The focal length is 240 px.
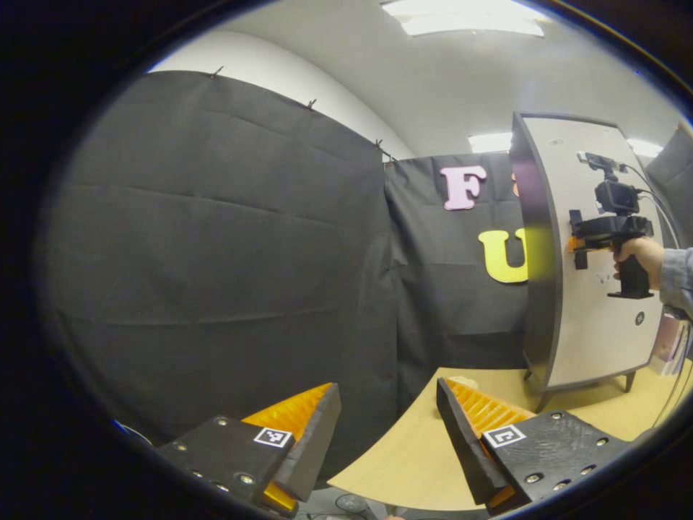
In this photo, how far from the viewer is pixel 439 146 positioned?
112.33 inches

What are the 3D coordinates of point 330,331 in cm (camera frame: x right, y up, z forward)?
(-7.2, -32.7, 89.0)

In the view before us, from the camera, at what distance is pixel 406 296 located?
1.208 metres

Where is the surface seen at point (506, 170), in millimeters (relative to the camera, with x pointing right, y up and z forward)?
(1009, 678, 1131)

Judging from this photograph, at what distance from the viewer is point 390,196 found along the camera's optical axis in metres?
1.373

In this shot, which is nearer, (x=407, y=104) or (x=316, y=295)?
(x=316, y=295)

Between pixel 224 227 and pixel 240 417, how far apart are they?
69.1 cm

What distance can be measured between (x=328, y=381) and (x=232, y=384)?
0.411m

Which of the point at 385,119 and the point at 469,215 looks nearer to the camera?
the point at 469,215

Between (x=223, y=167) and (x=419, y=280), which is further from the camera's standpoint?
(x=419, y=280)

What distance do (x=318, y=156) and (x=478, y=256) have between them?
101.3 centimetres

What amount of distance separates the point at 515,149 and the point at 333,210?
81.9 centimetres

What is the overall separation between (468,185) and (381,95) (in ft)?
5.923

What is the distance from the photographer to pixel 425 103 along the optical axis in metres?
2.013

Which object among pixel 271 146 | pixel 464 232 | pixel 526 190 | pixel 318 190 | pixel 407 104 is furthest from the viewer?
pixel 407 104

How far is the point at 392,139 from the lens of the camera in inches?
99.32

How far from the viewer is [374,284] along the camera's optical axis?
1.143 metres

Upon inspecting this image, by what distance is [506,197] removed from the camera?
111.2 centimetres

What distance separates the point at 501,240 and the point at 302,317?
1105 millimetres

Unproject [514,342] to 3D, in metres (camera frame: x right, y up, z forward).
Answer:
(0.845, -0.491, 0.884)

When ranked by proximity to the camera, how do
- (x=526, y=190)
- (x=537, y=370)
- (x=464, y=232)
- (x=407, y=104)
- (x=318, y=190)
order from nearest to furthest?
(x=537, y=370), (x=526, y=190), (x=318, y=190), (x=464, y=232), (x=407, y=104)

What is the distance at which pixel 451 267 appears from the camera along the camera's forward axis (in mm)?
1142

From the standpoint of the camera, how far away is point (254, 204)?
74.0 cm
